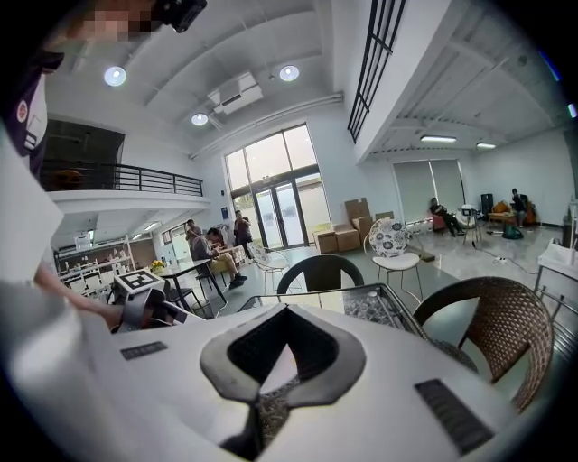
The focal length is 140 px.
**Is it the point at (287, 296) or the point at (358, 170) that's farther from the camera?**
point at (358, 170)

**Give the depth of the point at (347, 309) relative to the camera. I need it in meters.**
0.39

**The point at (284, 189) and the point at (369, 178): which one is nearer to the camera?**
point at (369, 178)

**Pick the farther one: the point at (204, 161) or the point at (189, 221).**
point at (204, 161)

